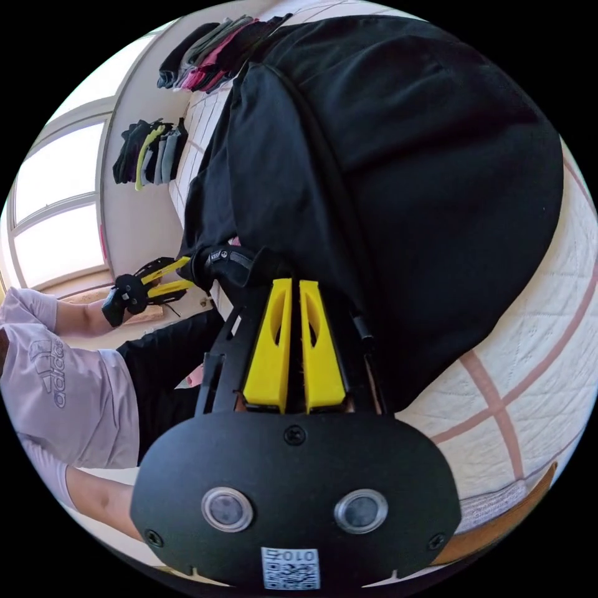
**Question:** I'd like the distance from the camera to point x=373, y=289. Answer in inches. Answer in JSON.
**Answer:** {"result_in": 4.4}

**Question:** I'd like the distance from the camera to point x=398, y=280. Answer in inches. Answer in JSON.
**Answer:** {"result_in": 4.0}

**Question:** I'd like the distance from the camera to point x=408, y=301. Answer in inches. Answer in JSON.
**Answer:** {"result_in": 3.9}

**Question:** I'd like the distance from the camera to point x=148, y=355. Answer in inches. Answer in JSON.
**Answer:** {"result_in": 14.2}

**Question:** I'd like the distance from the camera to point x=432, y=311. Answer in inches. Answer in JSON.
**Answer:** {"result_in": 3.5}

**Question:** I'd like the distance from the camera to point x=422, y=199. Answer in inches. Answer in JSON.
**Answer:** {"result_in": 3.1}

